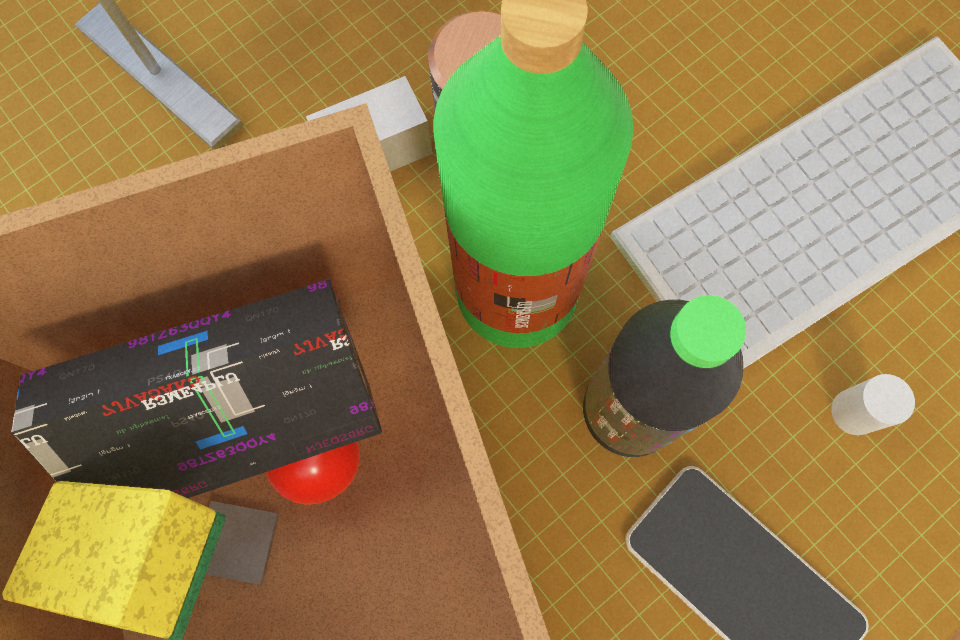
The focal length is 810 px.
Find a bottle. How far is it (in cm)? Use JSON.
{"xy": [666, 374], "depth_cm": 38.0}
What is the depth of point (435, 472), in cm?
54.1
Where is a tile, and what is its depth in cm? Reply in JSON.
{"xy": [243, 543], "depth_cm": 52.4}
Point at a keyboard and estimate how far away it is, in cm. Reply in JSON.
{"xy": [815, 204], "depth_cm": 57.5}
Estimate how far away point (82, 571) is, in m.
0.37
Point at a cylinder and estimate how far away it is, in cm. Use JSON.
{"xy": [873, 405], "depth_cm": 50.3}
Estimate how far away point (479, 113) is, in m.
0.32
